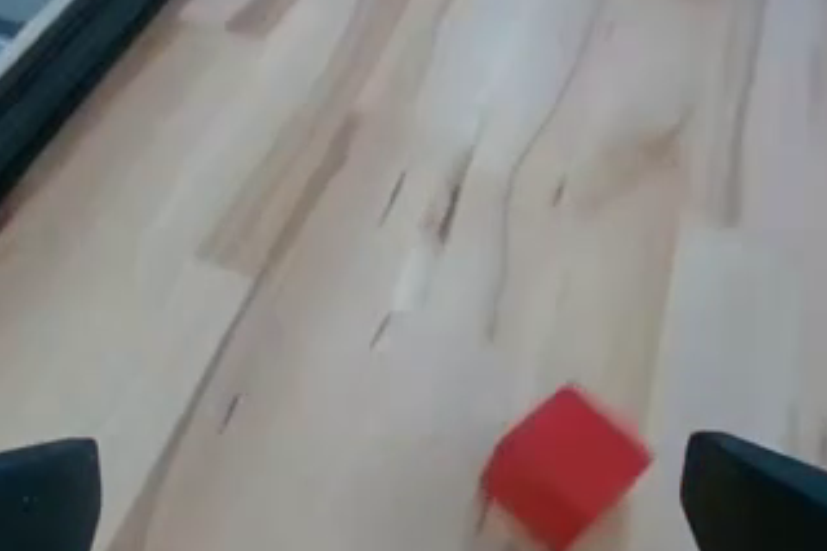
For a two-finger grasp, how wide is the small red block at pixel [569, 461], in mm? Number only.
31
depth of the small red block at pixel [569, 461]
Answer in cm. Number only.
22.2
